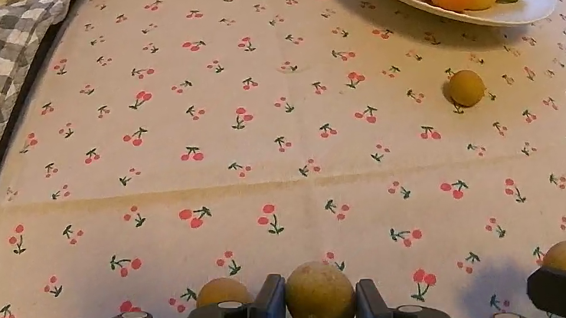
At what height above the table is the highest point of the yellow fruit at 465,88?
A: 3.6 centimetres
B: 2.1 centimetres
B: 2.1 centimetres
